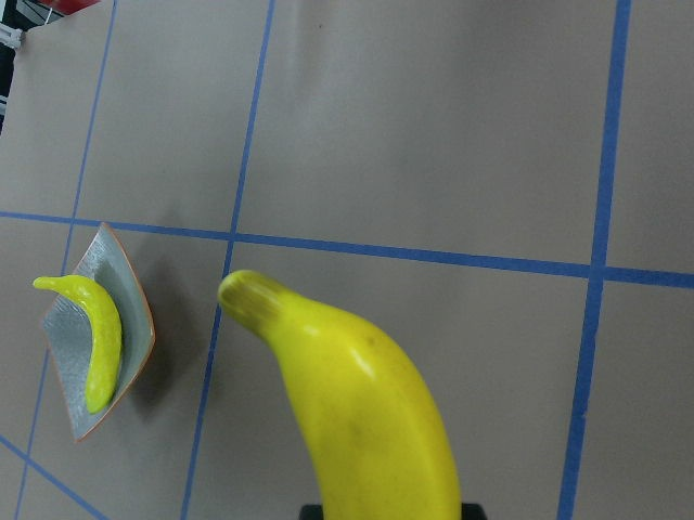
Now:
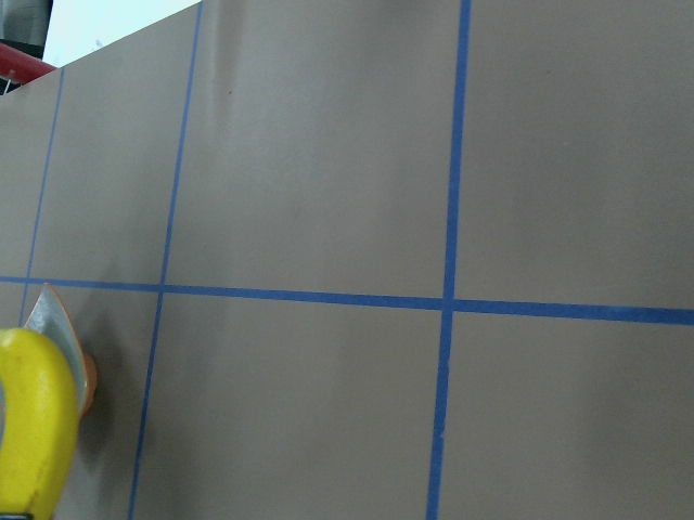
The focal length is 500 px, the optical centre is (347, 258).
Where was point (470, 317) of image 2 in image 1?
[626, 288]
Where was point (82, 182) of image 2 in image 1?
[138, 118]
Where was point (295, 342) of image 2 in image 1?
[396, 303]
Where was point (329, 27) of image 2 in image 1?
out of view
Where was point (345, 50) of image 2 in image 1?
out of view
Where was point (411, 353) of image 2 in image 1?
[545, 323]
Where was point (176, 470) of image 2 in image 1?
[246, 430]
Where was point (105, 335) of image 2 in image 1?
[164, 282]
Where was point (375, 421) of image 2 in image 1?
[495, 395]
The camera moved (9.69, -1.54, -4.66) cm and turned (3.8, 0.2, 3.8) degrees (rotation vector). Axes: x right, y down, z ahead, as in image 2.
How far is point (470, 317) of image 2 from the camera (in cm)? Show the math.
Same point in image 1: (626, 288)
Lens distortion: small
Without the rotation = (626, 288) rotated by (-3.8, -0.2, -3.8) degrees = (628, 303)
Parallax in x = 628 - 470 = 158 px
Pixels from centre = 628 - 347 = 281 px
Depth = (focal length · move right - pixels from centre · move ahead) / parallax = (500 · 9.69 - 281 · (-4.66)) / 158 = (4845 - (-1309.46)) / 158 = 6154.46 / 158 = 39.0 cm
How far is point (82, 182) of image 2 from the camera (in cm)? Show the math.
Same point in image 1: (138, 118)
Lens distortion: small
Without the rotation = (138, 118) rotated by (-3.8, -0.2, -3.8) degrees = (132, 167)
Parallax in x = 132 - 82 = 50 px
Pixels from centre = 132 - 347 = -215 px
Depth = (focal length · move right - pixels from centre · move ahead) / parallax = (500 · 9.69 - (-215) · (-4.66)) / 50 = (4845 - 1001.9) / 50 = 3843.1 / 50 = 76.9 cm
